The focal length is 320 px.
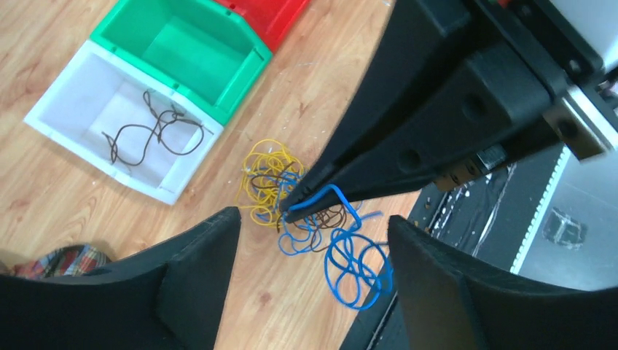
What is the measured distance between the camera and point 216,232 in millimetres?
116

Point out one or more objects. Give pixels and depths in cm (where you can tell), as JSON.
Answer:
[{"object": "white bin", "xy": [51, 109], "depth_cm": 36.6}, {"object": "blue cable", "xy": [350, 263]}, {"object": "yellow cables", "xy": [264, 176]}]

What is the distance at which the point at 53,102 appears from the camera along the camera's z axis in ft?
1.195

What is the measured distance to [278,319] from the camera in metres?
0.408

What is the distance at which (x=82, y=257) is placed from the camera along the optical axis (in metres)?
0.383

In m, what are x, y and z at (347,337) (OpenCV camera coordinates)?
(0.044, 0.208, 0.410)

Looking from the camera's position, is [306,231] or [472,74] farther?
[306,231]

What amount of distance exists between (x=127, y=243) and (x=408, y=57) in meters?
0.438

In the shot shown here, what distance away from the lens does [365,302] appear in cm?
41.7

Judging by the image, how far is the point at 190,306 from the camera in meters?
0.093

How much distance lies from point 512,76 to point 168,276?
4.05 inches

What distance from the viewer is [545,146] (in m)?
0.108

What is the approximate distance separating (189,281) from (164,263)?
0.014 meters

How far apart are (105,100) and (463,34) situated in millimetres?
481

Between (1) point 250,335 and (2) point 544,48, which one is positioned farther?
(1) point 250,335

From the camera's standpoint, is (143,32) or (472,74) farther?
(143,32)

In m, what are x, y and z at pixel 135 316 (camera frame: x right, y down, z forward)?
(-0.037, 0.029, 0.064)

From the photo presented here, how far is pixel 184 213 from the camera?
16.67 inches
